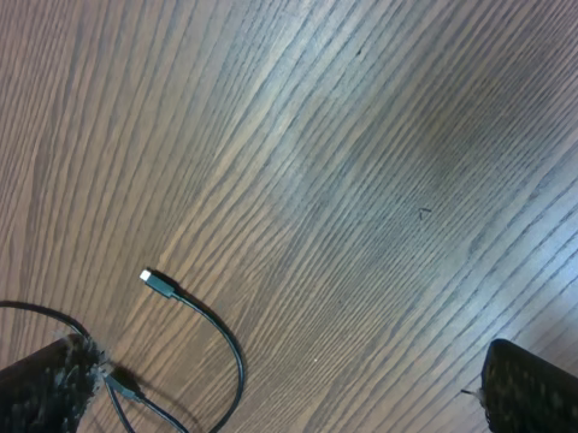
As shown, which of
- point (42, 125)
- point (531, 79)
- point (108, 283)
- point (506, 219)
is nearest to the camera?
point (531, 79)

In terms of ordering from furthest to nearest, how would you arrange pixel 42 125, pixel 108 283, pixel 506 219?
pixel 108 283
pixel 42 125
pixel 506 219

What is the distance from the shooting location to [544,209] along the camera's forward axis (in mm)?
227

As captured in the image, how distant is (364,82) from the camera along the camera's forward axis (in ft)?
0.745

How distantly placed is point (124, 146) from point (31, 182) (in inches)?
3.65

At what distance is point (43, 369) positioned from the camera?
0.075 meters

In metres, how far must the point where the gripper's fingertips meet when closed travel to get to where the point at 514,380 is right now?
0.048

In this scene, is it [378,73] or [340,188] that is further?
[340,188]

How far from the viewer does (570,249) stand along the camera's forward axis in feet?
0.758

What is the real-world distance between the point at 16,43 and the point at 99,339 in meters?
0.243

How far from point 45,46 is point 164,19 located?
92 millimetres

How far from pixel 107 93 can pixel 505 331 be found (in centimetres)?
31.3

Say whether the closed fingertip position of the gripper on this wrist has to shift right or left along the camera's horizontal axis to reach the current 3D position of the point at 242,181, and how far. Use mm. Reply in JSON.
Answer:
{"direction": "left", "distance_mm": 33}

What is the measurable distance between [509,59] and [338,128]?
0.099 meters

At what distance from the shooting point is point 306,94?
0.237 meters

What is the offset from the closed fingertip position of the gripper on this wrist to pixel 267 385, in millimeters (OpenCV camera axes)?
(-19, 105, 227)

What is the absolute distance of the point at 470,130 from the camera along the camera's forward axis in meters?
0.223

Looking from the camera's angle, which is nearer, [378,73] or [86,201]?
[378,73]

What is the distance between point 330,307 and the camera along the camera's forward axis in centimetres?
28.3

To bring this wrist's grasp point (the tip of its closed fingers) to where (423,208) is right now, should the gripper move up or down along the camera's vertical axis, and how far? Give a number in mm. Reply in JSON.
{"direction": "up", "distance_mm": 39}

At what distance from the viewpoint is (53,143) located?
0.290m

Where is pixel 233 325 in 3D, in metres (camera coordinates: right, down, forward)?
(-0.044, 0.086, 0.309)

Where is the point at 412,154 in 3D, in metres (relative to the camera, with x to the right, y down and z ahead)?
(0.075, -0.037, 0.234)

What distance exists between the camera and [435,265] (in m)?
0.254

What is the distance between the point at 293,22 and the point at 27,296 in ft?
1.066

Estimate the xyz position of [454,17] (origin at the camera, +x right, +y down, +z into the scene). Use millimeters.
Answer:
(89, -107, 206)
